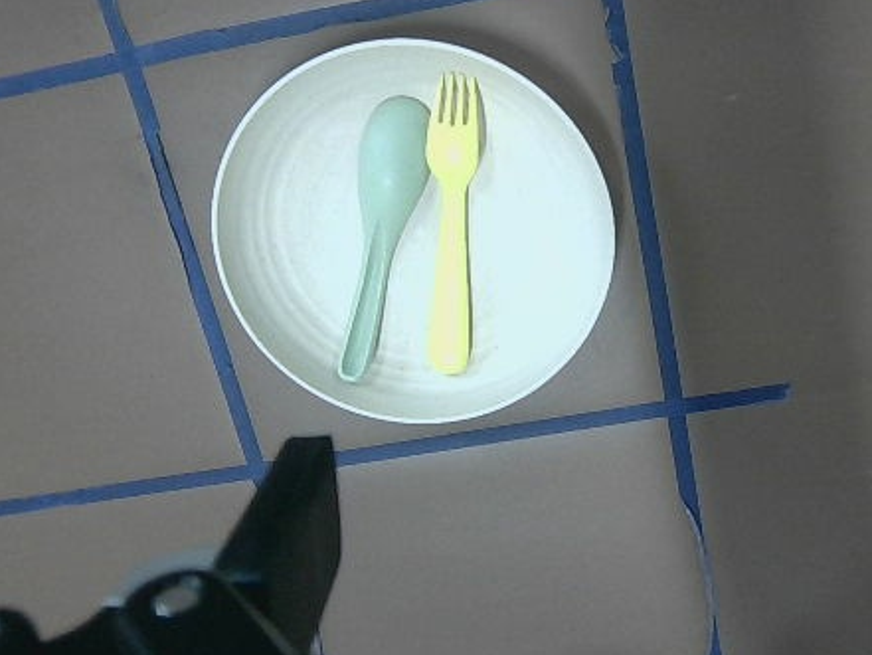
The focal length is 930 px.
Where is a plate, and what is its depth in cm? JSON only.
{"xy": [285, 190], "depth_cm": 47.2}
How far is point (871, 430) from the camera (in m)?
0.507
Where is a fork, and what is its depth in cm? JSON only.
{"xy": [453, 127], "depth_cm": 44.5}
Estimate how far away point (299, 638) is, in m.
0.120
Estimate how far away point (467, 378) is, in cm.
49.3
